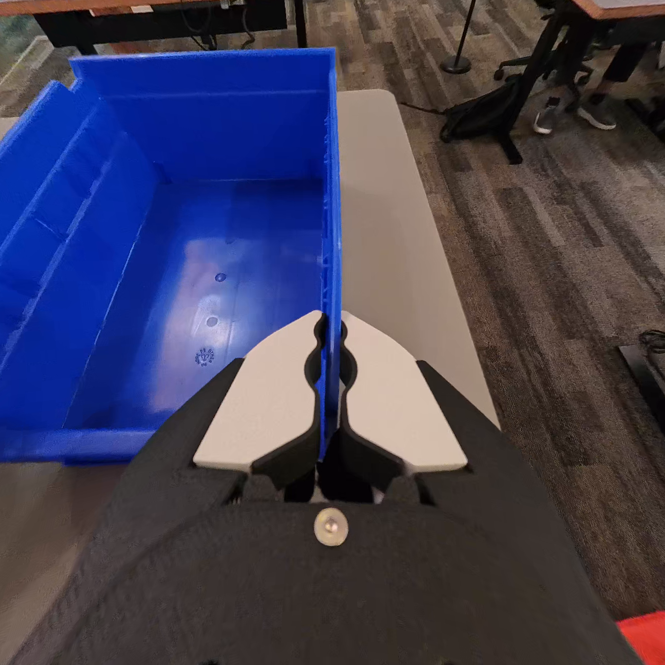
- Please report the distance between the lens and the grey table @ [388, 251]. Measure in inches. A rough figure will do.
- ~10in
- Is the camera more than 5in away from the large blue box @ [215, 118]? Answer yes or no.
- yes
- So how far away from us is the spot at [553, 425] in this picture? Measure in inches. A rough figure will do.
- ~44in
